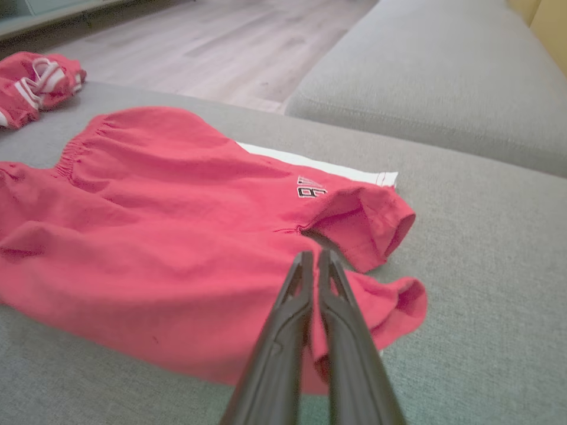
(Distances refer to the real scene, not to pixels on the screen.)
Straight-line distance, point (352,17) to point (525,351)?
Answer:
274.5 cm
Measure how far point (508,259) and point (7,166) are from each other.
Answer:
36.1 cm
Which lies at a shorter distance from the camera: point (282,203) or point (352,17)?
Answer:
Point (282,203)
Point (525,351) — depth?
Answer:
15.5 cm
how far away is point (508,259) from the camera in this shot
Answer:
20.4 cm
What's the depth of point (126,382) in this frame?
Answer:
16.2 cm
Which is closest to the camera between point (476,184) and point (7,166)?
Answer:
Point (7,166)
